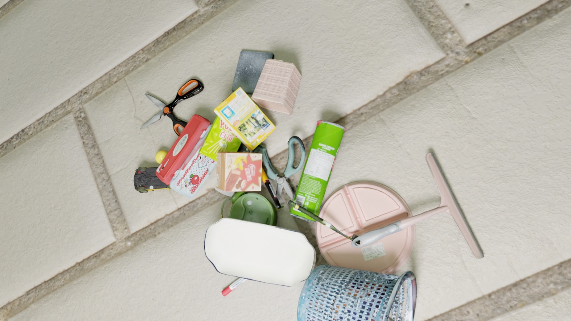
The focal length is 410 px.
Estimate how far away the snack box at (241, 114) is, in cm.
103.0
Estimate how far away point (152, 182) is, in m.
1.109
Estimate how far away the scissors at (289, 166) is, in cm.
101.4
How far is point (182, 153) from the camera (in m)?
1.039
